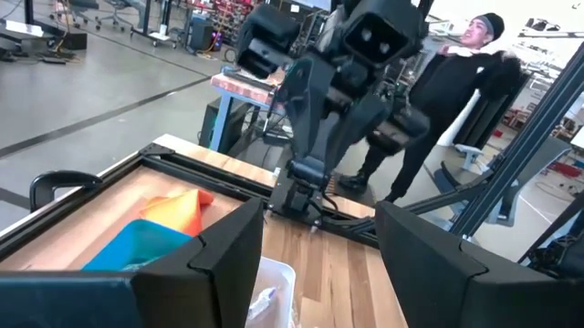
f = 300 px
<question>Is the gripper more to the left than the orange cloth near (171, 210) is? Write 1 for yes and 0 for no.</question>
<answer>0</answer>
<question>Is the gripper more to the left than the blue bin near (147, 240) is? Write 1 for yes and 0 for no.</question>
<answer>0</answer>
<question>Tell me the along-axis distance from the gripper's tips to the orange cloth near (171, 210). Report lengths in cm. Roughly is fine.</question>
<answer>For the fingertips to be even with the orange cloth near (171, 210), the arm must advance 33cm.</answer>
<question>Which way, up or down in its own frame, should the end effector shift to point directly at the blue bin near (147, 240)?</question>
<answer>To aim directly at the blue bin near (147, 240), the end effector must shift, in its own frame, down.</answer>
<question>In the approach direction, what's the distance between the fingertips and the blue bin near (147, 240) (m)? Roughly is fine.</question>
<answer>Projected onto the approach axis, the distance from the fingertips to the blue bin near (147, 240) comes to 0.28m.</answer>
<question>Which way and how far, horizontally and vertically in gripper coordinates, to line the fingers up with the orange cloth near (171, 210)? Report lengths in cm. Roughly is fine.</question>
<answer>The alignment correction needed for the orange cloth near (171, 210) in the gripper frame is 21cm left and 18cm down.</answer>
